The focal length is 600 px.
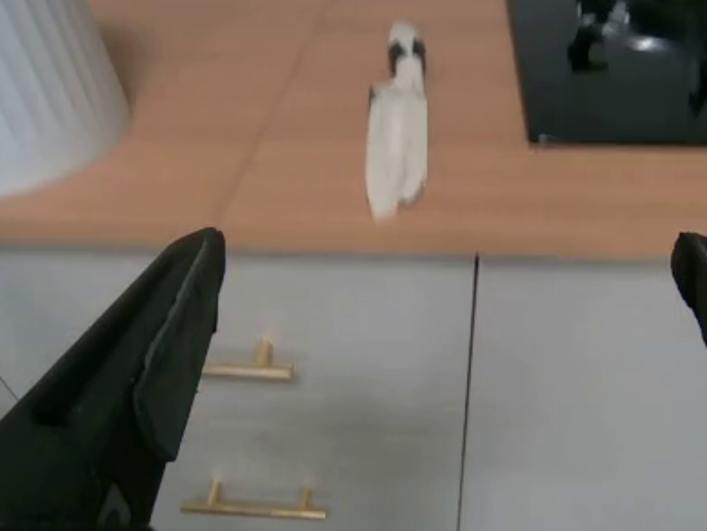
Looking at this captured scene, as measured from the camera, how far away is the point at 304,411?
471 millimetres

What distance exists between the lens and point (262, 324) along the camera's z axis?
39.1 cm

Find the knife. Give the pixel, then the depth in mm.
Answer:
(398,128), 367 mm

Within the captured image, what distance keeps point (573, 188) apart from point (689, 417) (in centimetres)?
21.7

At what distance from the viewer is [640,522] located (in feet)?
1.846

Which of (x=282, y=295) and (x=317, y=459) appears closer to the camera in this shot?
(x=282, y=295)

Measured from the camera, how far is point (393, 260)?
330 millimetres

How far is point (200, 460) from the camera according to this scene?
1.826ft

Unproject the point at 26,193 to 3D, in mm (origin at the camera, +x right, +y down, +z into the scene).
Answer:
(-191, -42, 368)

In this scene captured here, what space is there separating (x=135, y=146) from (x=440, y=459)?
0.340 metres

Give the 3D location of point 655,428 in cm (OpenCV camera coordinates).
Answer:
(22.9, 12.4, 43.1)

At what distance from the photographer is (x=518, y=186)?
33.2cm

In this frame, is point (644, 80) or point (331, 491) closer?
point (644, 80)

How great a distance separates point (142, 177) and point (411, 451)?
0.303 meters

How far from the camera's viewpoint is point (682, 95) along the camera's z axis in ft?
1.284

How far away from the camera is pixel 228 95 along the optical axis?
1.456 ft

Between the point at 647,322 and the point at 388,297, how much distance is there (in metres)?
0.155
